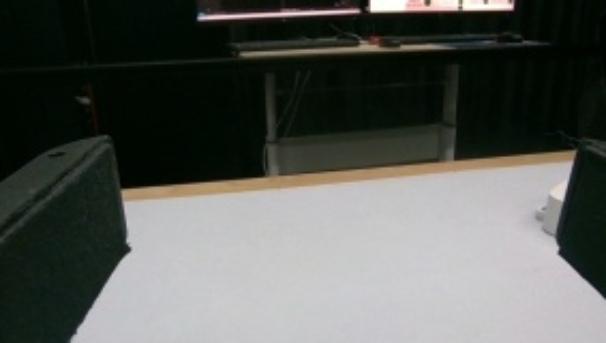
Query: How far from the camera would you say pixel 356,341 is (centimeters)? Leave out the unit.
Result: 25.7
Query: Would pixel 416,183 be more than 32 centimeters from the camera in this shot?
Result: Yes
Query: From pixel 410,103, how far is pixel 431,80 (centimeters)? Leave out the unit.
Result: 15.0
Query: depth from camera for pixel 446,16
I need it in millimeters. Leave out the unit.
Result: 1889
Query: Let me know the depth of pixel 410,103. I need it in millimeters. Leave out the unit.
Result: 2296
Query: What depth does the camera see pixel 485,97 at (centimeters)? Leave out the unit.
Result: 246.4
